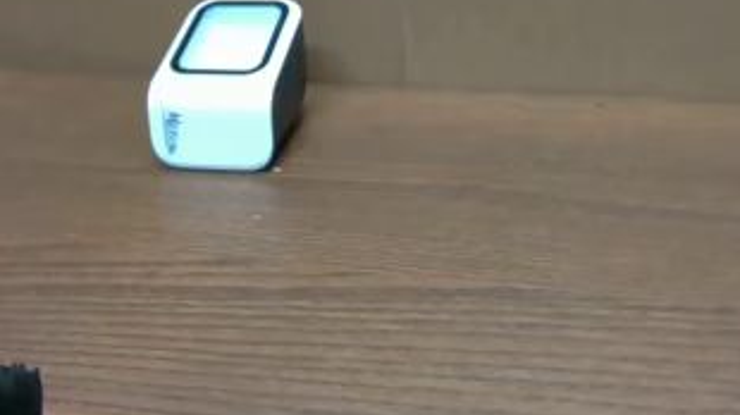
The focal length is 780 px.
the surface at (x=399, y=67) distance from viewpoint:
64 cm
the surface at (x=399, y=230) distance from viewpoint:
46 cm
the surface at (x=629, y=182) distance from viewpoint:
49 cm
the surface at (x=414, y=292) distance from viewpoint:
41 cm
the surface at (x=516, y=44) distance from viewpoint:
60 cm
the surface at (x=94, y=156) distance from viewpoint:
58 cm
distance camera to the surface at (x=82, y=67):
73 cm
3D distance between the surface at (x=399, y=230) and the surface at (x=414, y=292):
6 cm
